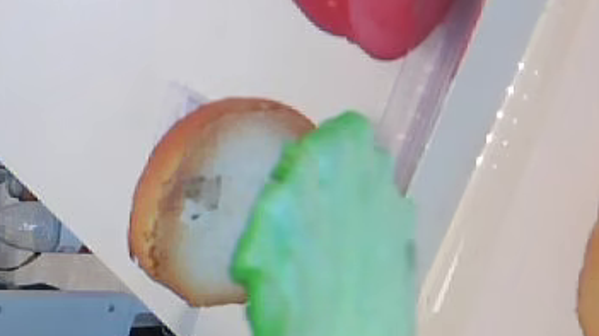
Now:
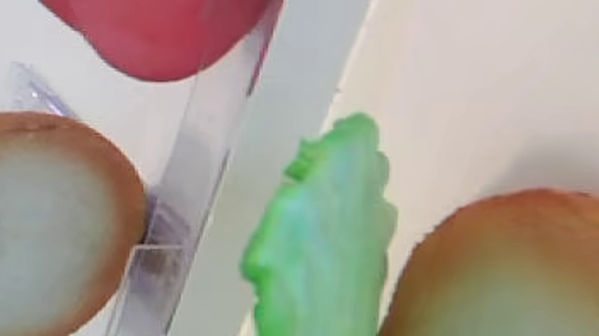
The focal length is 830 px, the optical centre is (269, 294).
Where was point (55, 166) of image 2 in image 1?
[275, 140]
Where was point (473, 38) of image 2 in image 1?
out of view
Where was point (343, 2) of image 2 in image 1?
out of view
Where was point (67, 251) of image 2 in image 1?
hidden
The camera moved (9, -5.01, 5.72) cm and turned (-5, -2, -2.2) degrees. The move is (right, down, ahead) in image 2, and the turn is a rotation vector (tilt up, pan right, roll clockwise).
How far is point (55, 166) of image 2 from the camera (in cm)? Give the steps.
Same point in image 1: (275, 140)
Lens distortion: small
With the camera's turn undone = (275, 140) rotated by (5, 2, 2.2) degrees = (312, 64)
Parallax in x = 312 - 55 = 257 px
Pixels from centre = 312 - 269 = 43 px
Depth = (focal length * move right - pixels from centre * move ahead) / parallax = (830 * 9 - 43 * 5.72) / 257 = (7470 - 245.96) / 257 = 7224.04 / 257 = 28.1 cm
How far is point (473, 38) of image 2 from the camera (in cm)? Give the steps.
Same point in image 1: out of view, so can't triangulate
Estimated depth: about 21.1 cm
